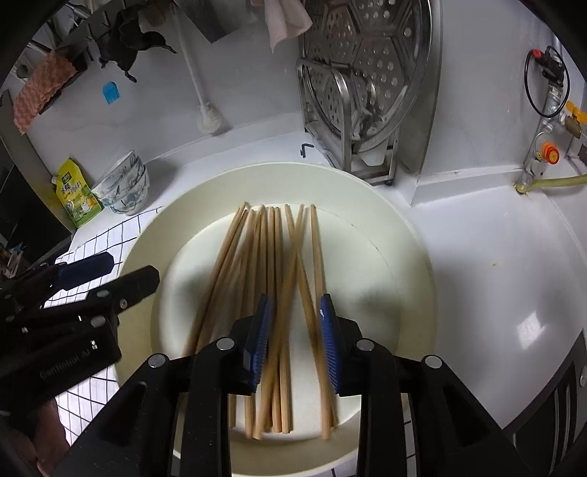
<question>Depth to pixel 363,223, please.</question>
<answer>229 millimetres</answer>
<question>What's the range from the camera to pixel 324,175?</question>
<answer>227 millimetres</answer>
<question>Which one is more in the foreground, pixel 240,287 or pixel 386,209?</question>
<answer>pixel 386,209</answer>
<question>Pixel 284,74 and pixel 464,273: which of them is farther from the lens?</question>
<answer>pixel 284,74</answer>
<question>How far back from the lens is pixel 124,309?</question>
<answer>96 millimetres</answer>
